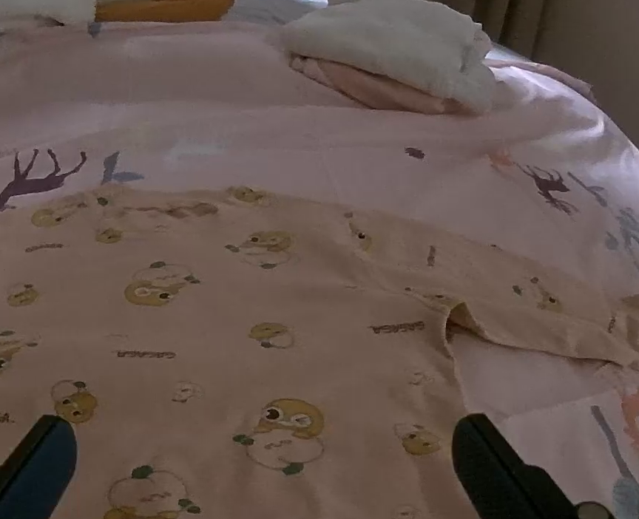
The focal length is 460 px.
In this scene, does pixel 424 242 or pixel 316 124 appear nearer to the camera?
pixel 424 242

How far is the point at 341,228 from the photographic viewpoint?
1.166 ft

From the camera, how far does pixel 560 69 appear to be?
4.292 feet

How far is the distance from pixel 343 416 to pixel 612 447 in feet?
0.597

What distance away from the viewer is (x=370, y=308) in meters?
0.284

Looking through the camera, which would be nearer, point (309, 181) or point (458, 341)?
point (458, 341)

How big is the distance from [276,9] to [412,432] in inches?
33.28

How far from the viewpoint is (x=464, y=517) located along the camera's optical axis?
0.183 metres

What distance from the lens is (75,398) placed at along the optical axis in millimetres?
197

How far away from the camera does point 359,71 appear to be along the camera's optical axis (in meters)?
0.554

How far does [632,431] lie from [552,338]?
0.092m

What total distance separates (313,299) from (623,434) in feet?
0.766

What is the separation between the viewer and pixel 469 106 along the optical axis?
0.540 m

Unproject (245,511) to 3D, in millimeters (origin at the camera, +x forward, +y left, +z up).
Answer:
(173, 30, -110)

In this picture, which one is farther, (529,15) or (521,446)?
(529,15)

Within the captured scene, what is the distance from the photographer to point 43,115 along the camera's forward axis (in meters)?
0.467

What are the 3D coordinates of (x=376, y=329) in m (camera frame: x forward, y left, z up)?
(0.271, -0.035, -0.042)

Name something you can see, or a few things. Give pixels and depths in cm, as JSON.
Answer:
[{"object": "pink bedspread", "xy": [196, 103], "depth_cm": 51.9}, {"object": "small cream long-sleeved shirt", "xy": [211, 370], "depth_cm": 23.0}]
